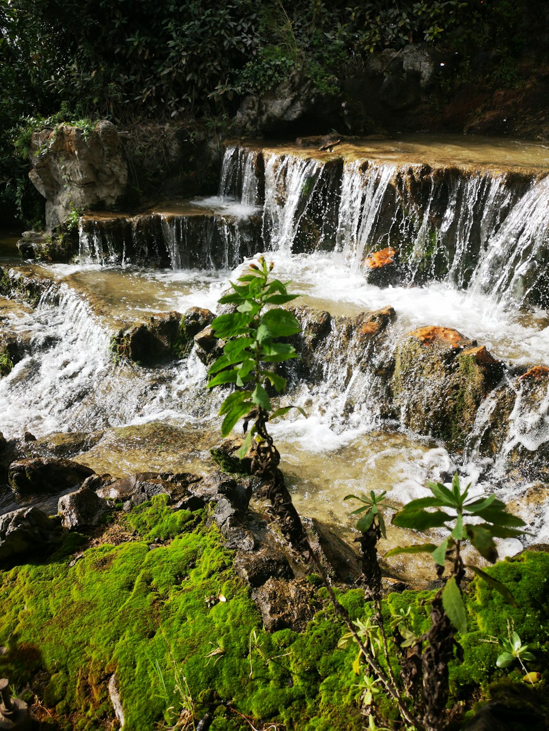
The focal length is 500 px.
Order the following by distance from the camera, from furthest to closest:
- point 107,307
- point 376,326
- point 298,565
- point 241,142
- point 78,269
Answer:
point 241,142
point 78,269
point 107,307
point 376,326
point 298,565

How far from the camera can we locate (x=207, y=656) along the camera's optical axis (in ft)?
5.22

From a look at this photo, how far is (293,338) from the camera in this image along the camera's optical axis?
636cm

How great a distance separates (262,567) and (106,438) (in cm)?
380

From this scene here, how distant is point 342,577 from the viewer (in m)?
2.27

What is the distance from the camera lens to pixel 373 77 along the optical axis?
427 inches

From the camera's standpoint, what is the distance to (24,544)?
216cm

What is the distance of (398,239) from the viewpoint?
8125mm

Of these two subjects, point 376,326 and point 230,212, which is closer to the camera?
point 376,326

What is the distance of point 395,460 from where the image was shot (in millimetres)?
5078

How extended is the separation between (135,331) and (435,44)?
29.5ft

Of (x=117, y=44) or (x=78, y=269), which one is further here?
(x=117, y=44)

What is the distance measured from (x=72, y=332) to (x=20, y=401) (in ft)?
4.49

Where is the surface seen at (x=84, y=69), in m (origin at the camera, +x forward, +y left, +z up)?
(11.16, 4.22, 6.58)

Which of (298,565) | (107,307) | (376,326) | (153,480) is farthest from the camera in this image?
(107,307)

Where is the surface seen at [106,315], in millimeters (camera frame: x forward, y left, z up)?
(7199, 2408, 715)

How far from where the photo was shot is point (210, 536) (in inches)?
86.4

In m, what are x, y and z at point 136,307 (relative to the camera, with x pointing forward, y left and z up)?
(7.58, 2.07, 0.87)

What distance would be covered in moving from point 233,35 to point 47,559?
469 inches

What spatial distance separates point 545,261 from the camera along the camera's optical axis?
6.65 m

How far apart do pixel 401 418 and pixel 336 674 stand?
169 inches

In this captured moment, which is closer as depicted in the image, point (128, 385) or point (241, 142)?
point (128, 385)

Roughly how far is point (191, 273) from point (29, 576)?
25.7 ft
